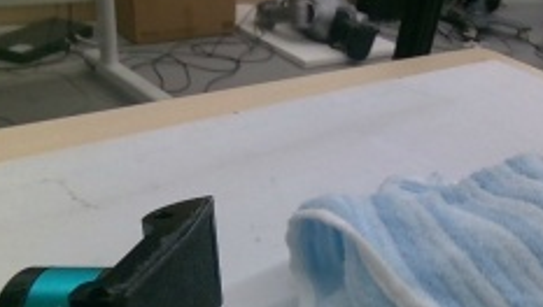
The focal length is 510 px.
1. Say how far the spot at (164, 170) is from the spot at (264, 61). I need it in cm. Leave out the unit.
210.2
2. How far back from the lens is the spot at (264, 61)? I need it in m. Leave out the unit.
2.385
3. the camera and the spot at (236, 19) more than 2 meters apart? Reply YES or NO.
YES.
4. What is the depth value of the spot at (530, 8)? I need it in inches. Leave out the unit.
157.0
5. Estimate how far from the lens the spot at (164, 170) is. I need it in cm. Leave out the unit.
32.7
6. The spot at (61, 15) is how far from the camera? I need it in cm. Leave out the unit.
225.0
